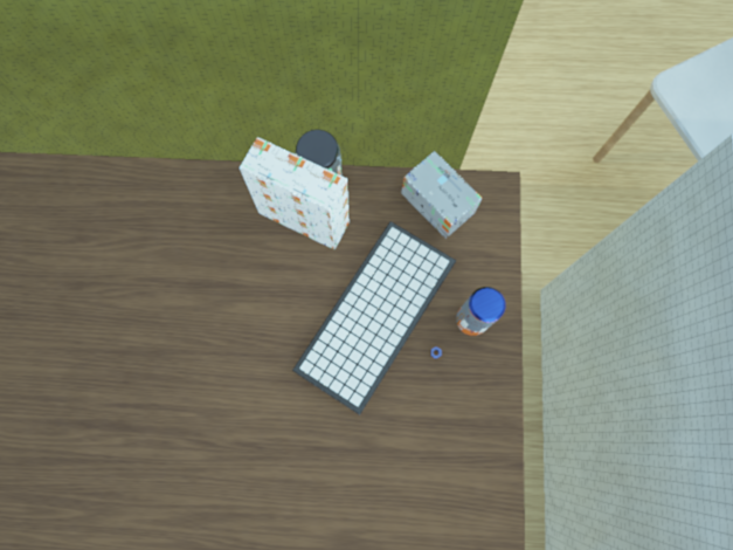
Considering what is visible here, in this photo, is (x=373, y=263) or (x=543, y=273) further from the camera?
(x=543, y=273)

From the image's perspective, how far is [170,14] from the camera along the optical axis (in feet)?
4.288

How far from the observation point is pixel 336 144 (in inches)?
39.78

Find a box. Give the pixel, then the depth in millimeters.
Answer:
[440, 194], 1062 millimeters

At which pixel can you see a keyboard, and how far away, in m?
(374, 317), 1.071 m

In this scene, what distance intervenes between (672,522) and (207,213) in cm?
95.7

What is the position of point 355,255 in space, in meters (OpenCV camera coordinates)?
(-0.019, -0.033, 1.113)

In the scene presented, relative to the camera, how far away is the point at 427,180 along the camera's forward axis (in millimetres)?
1068

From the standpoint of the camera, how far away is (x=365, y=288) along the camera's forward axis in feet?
3.561

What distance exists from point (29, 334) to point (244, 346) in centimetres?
36.6

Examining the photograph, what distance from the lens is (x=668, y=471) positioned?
3.829 feet

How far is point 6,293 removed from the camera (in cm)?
108.9

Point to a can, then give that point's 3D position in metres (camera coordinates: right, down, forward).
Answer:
(481, 310), at (0.165, 0.052, 0.956)

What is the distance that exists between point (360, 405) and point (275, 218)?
0.344 m

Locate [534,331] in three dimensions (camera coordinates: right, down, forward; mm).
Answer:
(510, 172, 2018)

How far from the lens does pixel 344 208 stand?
1024 millimetres

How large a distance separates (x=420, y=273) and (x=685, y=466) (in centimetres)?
54.0

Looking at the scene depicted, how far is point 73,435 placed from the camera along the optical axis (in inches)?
40.70

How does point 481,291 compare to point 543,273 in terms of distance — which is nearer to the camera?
point 481,291

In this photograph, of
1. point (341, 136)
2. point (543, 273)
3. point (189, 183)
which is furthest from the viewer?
point (543, 273)
